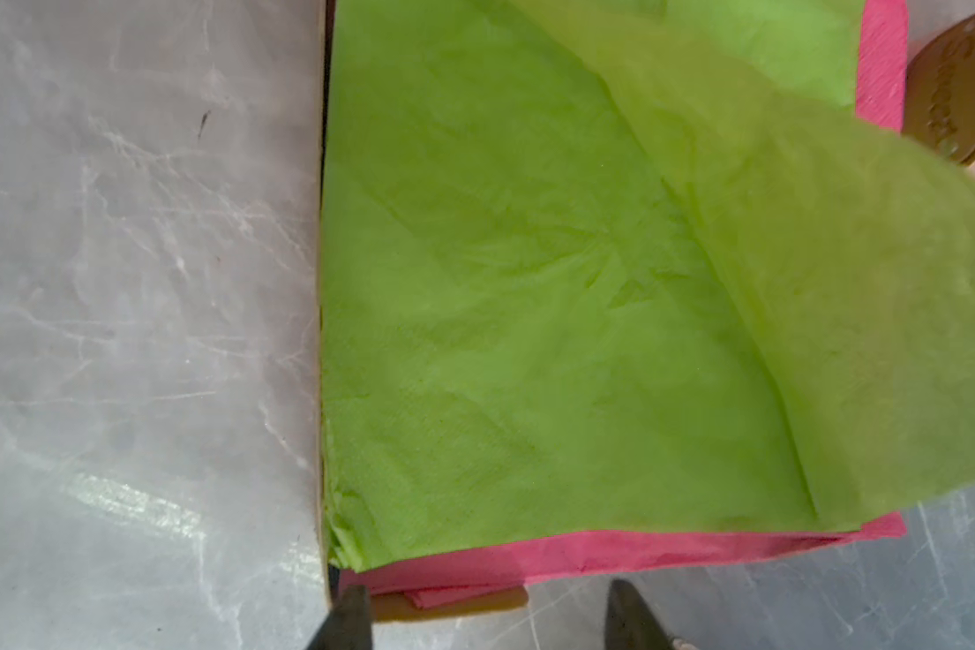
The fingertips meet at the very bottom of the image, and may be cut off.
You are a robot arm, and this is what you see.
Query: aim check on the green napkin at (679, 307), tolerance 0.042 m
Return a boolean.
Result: False
